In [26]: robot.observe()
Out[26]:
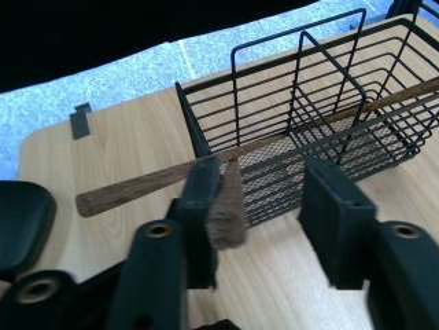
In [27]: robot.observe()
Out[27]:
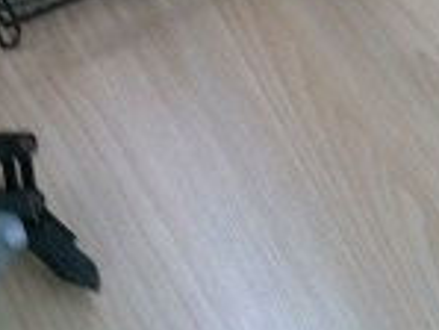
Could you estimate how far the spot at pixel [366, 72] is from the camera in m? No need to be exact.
0.34 m
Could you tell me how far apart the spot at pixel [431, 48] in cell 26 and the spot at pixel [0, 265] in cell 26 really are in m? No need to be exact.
0.57 m
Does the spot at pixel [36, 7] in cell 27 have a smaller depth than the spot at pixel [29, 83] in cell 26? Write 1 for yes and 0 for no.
1
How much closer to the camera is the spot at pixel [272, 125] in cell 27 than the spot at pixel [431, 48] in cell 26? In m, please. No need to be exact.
0.08 m
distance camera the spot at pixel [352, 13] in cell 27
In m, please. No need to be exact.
0.35 m
